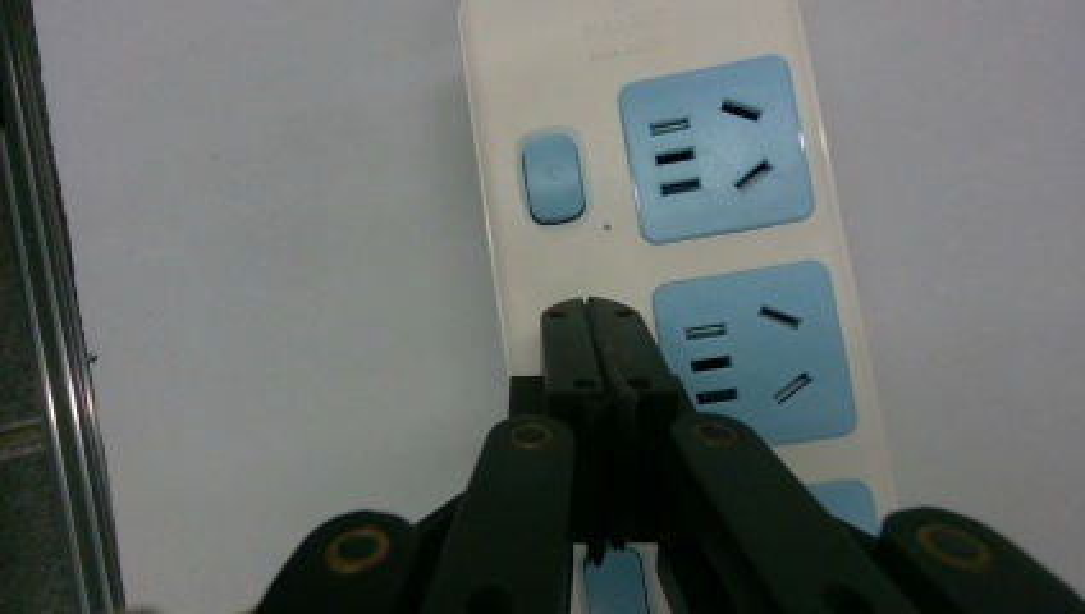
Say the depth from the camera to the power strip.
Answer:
0.112 m
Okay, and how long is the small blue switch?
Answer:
0.019 m
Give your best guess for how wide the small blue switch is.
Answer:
0.012 m
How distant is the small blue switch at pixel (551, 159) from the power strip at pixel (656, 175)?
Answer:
0.022 m
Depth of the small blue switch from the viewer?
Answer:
0.114 m
